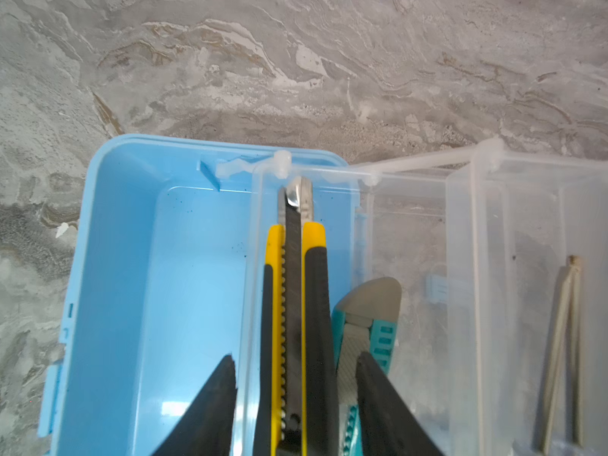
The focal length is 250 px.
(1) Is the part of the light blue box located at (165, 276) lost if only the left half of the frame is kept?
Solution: no
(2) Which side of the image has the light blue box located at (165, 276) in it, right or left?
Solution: left
